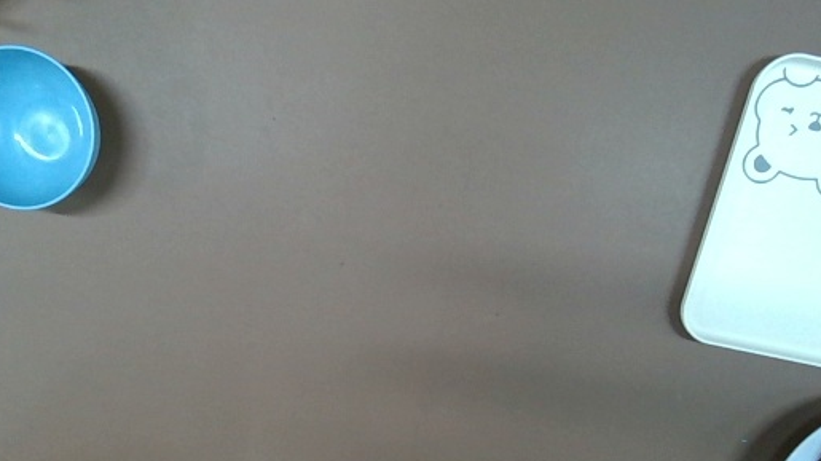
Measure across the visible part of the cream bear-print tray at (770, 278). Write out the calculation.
Actual size ~ 26.4 cm
Edge pixels: (765, 69), (765, 354)
Size in pixels = 354 - 69 = 285 px
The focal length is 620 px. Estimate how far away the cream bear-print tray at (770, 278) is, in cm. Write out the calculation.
Distance = focal length * actual size / size in pixels = 620 * 26.4 / 285 = 57.4 cm
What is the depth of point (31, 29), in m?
0.56
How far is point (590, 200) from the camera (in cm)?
57.2
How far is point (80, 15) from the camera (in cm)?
55.3
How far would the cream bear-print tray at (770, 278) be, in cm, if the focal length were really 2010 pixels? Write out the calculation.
Distance = focal length * actual size / size in pixels = 2010 * 26.4 / 285 = 186.2 cm
